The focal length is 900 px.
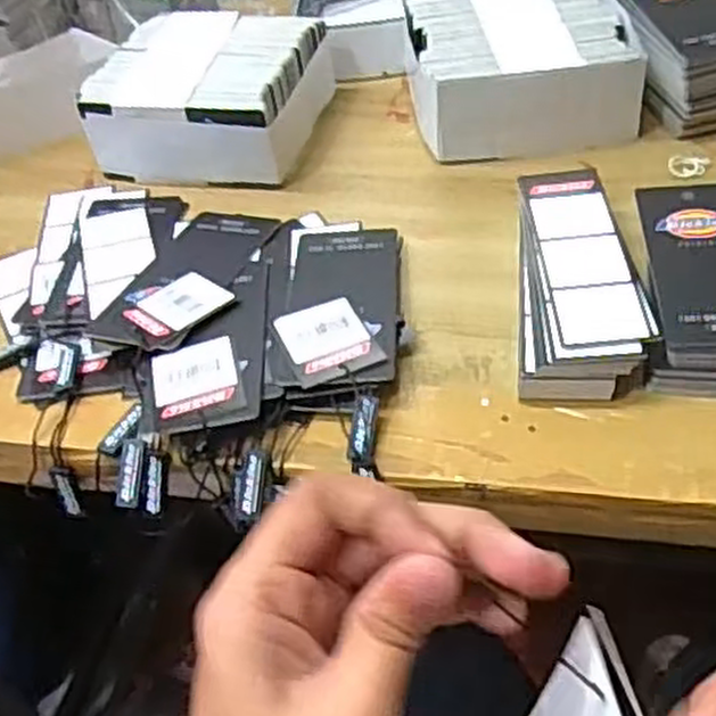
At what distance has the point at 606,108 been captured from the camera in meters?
0.48

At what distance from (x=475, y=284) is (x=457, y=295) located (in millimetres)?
12

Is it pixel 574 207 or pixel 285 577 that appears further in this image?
pixel 574 207

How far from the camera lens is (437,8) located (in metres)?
0.53

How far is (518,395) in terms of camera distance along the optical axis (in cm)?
37.2

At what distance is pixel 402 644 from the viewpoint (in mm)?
212

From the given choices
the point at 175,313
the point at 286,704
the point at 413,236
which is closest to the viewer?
the point at 286,704

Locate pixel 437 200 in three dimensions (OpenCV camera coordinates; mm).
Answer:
(44, -85, 485)

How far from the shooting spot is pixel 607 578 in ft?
2.78

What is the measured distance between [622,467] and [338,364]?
0.12m

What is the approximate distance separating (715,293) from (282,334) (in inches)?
7.42

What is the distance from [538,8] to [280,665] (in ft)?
1.37

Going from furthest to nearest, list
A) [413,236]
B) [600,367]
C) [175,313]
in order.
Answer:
[413,236], [175,313], [600,367]

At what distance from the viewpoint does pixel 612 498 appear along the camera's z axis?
1.105 ft

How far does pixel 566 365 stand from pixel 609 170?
16.2 cm

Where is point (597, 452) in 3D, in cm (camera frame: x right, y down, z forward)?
(9.5, 3.7, 35.0)

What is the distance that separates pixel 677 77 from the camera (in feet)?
1.53

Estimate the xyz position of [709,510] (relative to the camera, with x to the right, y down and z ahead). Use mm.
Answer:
(132, 57, 329)

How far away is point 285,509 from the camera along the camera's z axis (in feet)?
0.73

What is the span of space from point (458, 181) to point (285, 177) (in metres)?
0.10

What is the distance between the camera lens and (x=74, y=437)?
0.39 meters

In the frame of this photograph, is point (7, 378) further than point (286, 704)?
Yes

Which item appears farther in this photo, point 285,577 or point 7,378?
point 7,378
